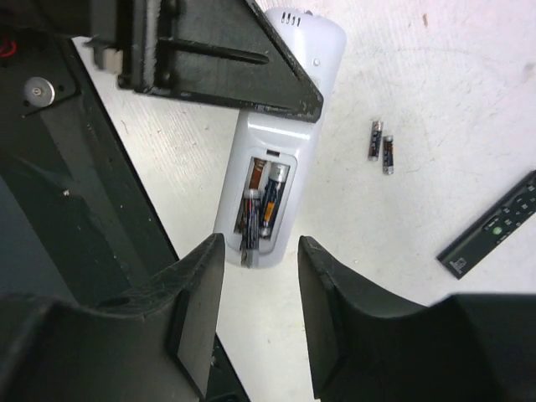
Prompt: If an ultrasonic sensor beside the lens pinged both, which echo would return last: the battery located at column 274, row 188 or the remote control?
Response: the remote control

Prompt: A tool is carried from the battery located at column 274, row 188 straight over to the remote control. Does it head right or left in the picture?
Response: right

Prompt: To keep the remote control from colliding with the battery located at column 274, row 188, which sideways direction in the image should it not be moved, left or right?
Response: left

